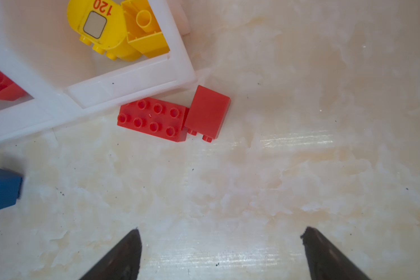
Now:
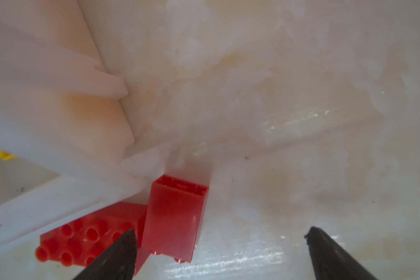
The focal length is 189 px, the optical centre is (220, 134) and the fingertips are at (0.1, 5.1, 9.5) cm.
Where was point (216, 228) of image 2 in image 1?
[231, 128]
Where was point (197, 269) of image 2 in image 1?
[216, 151]
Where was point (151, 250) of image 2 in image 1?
[189, 129]
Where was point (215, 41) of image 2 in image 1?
[249, 8]
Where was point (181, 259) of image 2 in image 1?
[209, 136]
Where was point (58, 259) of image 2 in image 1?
[132, 122]
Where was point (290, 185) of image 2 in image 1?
[283, 104]
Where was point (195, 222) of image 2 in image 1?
[221, 112]
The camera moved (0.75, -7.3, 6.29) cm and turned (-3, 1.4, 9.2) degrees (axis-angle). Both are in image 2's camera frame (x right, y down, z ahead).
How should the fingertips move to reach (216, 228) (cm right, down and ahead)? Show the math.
Same point in image 1: (231, 128)
Lens distortion: small
Without the rotation = (231, 128) rotated by (3, -1.4, -9.2) degrees = (225, 117)
Parallax in y = 117 - 228 = -111 px
Pixels from centre = 117 - 134 = -17 px
Depth = (focal length * move down - pixels from centre * move ahead) / parallax = (189 * (-7.3) - (-17) * 6.29) / (-111) = (-1379.7 - (-106.93)) / (-111) = -1272.77 / (-111) = 11.5 cm
Right of the camera ~ -0.3 cm
Down from the camera ~ 5.2 cm
From the fingertips = (right, down, depth) - fingertips = (-0.3, 5.2, 11.5) - (0.1, 5.1, 9.5) = (-0.4, 0.1, 2.0) cm
If I closed now, would that point be between the fingertips? no
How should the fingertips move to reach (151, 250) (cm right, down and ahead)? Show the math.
Same point in image 1: (189, 129)
Lens distortion: small
Without the rotation = (189, 129) rotated by (3, -1.4, -9.2) degrees = (183, 125)
Parallax in y = 125 - 250 = -125 px
Pixels from centre = 125 - 134 = -9 px
Depth = (focal length * move down - pixels from centre * move ahead) / parallax = (189 * (-7.3) - (-9) * 6.29) / (-125) = (-1379.7 - (-56.61)) / (-125) = -1323.09 / (-125) = 10.6 cm
Right of the camera ~ -3.8 cm
Down from the camera ~ 6.1 cm
From the fingertips = (right, down, depth) - fingertips = (-3.8, 6.1, 10.6) - (0.1, 5.1, 9.5) = (-3.9, 1.0, 1.1) cm
If I closed now, would that point be between the fingertips? maybe
